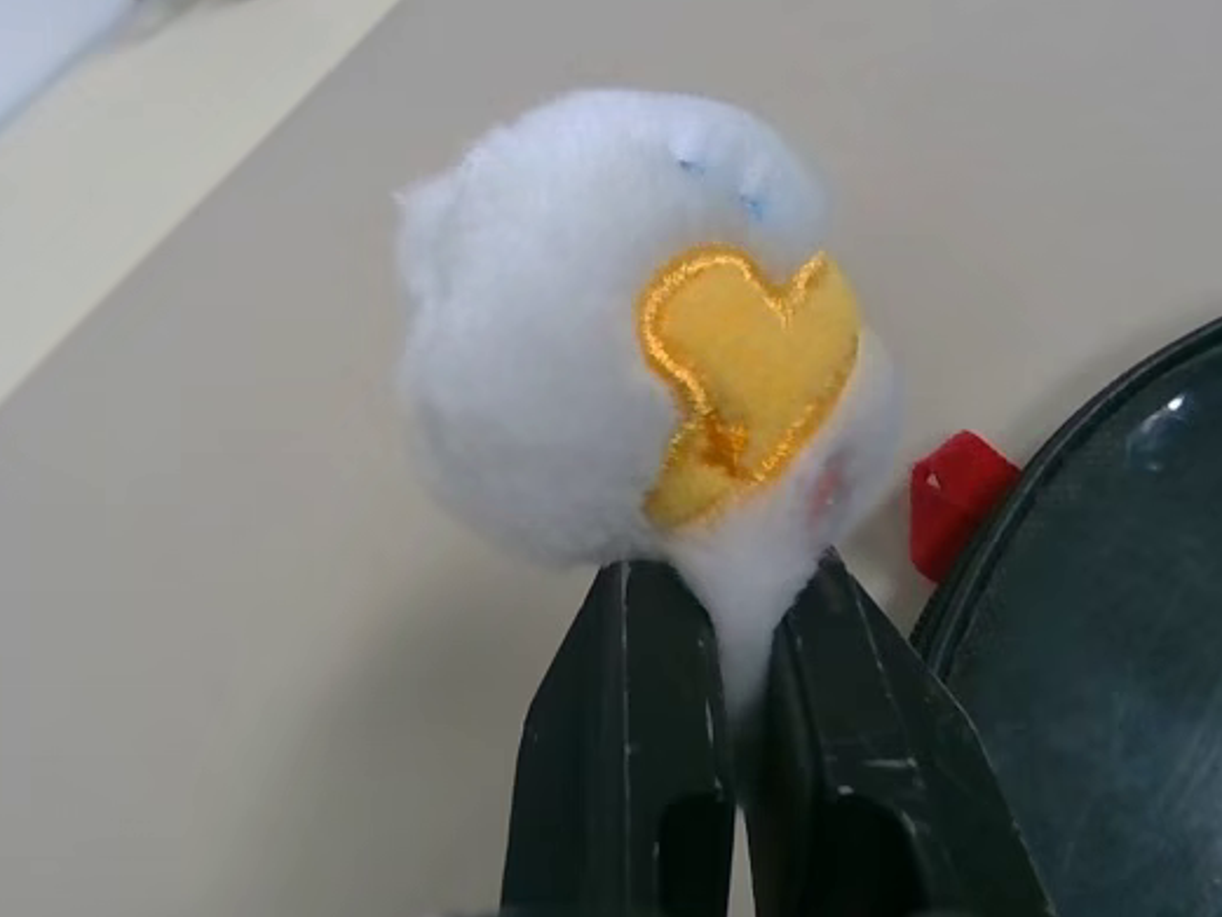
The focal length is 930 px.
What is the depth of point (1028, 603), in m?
0.153
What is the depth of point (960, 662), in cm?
15.1
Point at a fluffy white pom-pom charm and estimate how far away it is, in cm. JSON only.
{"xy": [632, 327], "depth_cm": 7.6}
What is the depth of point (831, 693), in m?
0.068
